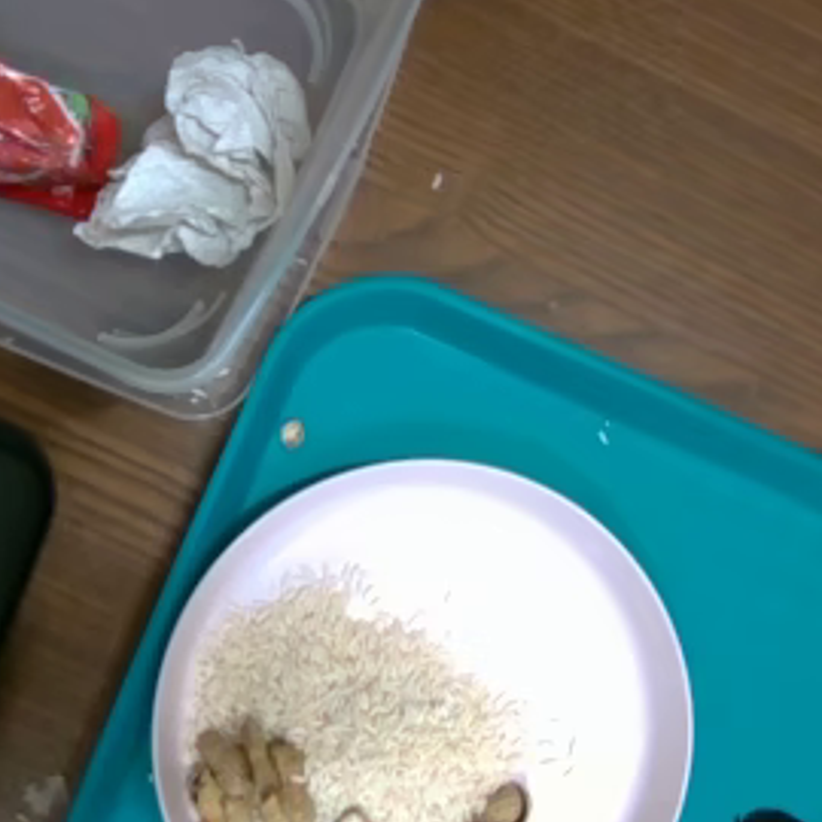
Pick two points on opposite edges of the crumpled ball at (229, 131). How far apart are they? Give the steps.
Real span ≈ 7.5 cm
Opposite edges: (158, 256), (273, 56)
Span in pixels = √((273 − 158)² + (256 − 56)²) = 231 px
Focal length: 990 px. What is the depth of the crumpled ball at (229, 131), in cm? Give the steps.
Depth = focal length × real span / span in pixels = 990 × 7.5 / 231 = 32.1 cm
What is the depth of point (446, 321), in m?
0.351
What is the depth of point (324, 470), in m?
0.352
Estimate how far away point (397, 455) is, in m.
0.355
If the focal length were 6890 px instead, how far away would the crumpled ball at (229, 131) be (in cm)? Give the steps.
Depth = focal length × real span / span in pixels = 6890 × 7.5 / 231 = 223.7 cm
